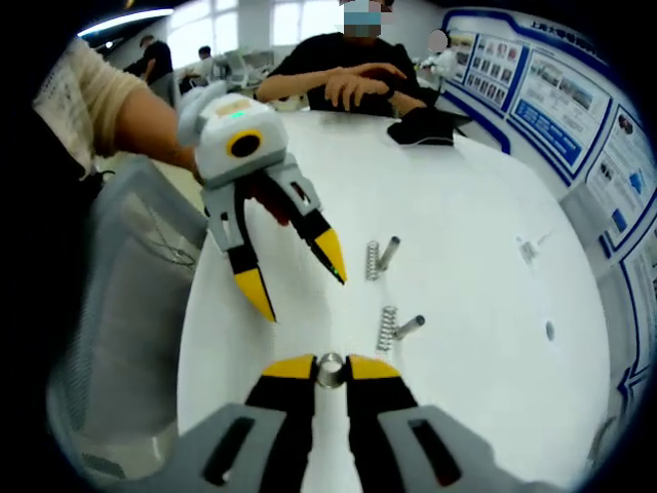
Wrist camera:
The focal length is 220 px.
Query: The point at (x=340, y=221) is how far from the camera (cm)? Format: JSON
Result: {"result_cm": 31.1}
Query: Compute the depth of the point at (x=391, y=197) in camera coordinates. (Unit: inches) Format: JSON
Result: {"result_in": 13.9}
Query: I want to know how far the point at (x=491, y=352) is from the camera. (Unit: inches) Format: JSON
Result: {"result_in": 8.4}
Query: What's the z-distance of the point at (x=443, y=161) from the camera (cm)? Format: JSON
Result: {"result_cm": 45.8}
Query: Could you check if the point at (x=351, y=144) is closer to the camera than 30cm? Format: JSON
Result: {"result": false}
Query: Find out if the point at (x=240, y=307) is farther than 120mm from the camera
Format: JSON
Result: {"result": true}
